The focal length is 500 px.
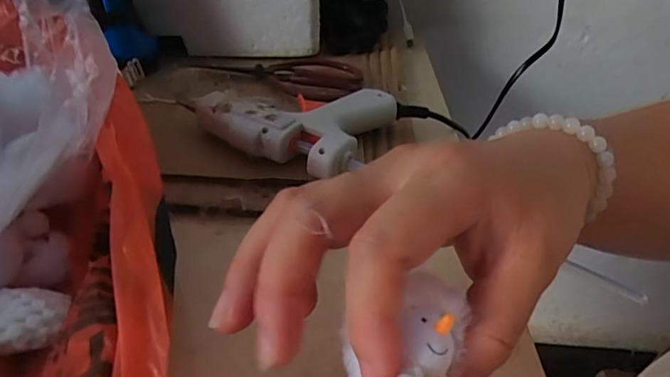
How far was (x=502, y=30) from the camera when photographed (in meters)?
0.579

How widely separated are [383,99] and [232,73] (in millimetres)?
139

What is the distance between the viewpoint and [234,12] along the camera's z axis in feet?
1.487

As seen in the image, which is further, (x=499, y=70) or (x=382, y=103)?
(x=499, y=70)

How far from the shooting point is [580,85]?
0.633 m

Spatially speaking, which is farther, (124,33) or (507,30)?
(507,30)

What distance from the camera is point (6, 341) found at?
19.8 cm

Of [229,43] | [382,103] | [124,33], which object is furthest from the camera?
[229,43]

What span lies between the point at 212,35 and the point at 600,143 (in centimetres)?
36.2

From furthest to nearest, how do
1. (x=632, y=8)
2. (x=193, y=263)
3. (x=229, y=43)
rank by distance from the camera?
(x=632, y=8)
(x=229, y=43)
(x=193, y=263)

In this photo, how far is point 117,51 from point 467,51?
37.7 centimetres

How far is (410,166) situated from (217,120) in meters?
0.191

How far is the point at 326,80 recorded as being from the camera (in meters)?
0.431

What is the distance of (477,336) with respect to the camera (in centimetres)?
15.6

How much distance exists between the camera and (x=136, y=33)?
413 mm

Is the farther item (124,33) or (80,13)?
(124,33)

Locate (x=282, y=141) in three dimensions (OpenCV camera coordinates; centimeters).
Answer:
(-3.2, -2.9, 31.1)

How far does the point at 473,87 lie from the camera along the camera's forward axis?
0.613 m

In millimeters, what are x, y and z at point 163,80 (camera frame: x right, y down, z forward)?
(-142, -90, 416)

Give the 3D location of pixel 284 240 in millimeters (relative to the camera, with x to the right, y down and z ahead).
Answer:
(-15, 16, 152)

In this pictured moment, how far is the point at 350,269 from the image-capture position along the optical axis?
14.3 centimetres

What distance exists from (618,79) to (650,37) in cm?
5.7

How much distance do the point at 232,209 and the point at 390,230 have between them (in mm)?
174
